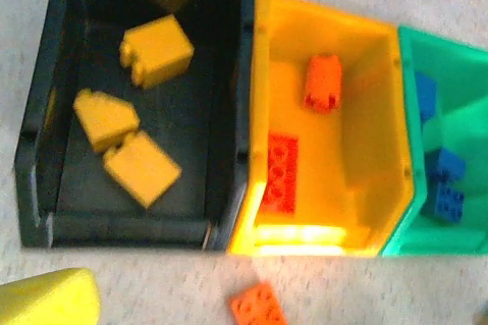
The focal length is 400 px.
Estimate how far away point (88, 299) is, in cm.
9.0
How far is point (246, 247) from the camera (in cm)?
26.5
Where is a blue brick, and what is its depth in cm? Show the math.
Location: (443, 165)
Endpoints: (445, 149), (445, 181)
Size in the image = 181 - 149 = 32 px
True size: about 3.1 cm
Depth = focal length * true size / size in the image = 400 * 3.1 / 32 = 38.8 cm
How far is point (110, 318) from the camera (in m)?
0.258
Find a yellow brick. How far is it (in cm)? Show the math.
Location: (158, 49)
Endpoints: (123, 65), (187, 38)
Size in the image = sqrt((187 - 123)^2 + (65 - 38)^2) = 69 px
True size: about 5.2 cm
Depth = focal length * true size / size in the image = 400 * 5.2 / 69 = 30.1 cm
